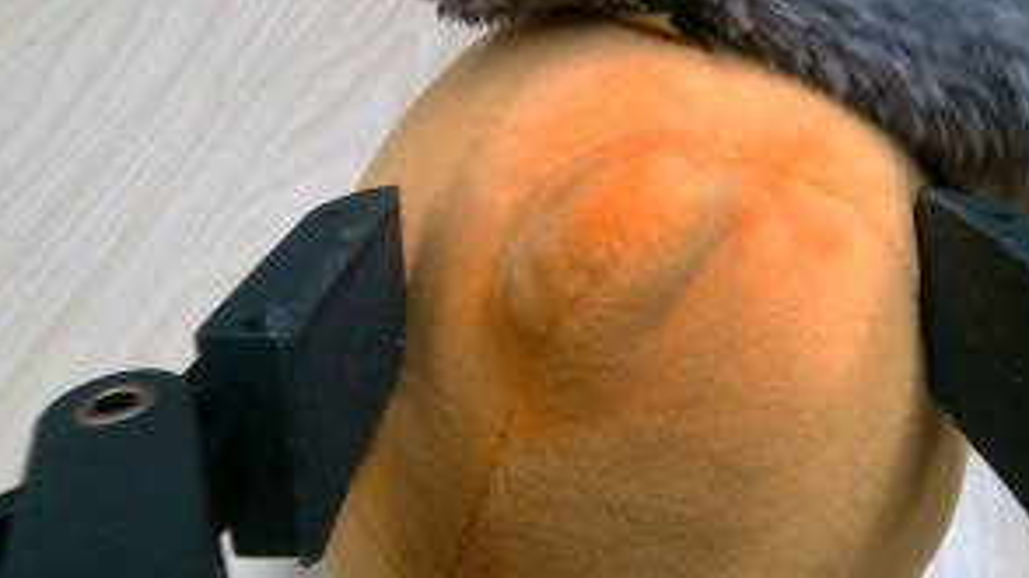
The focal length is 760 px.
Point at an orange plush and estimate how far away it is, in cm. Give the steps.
Position in the image: (666, 439)
Opposite edges: (411, 311), (915, 311)
Apparent span = 915 - 411 = 504 px
Real span ~ 5.8 cm
Distance = focal length * real span / apparent span = 760 * 5.8 / 504 = 8.7 cm
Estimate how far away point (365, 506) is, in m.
0.091
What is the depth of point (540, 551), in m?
0.091
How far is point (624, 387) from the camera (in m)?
0.089
